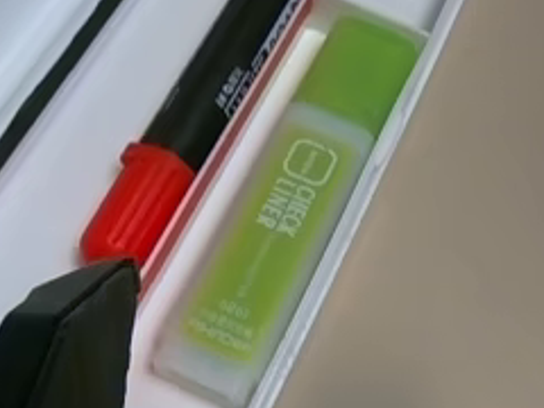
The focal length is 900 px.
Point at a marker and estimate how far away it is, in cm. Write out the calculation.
Pixel: (166, 157)
Edge pixels: (182, 77), (237, 110)
Size in the image = sqrt((237 - 182)^2 + (110 - 77)^2) = 64 px
Physical size: about 1.6 cm
Depth = focal length * physical size / size in the image = 900 * 1.6 / 64 = 22.5 cm
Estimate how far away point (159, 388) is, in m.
0.205
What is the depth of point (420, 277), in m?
0.232
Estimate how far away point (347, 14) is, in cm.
25.6
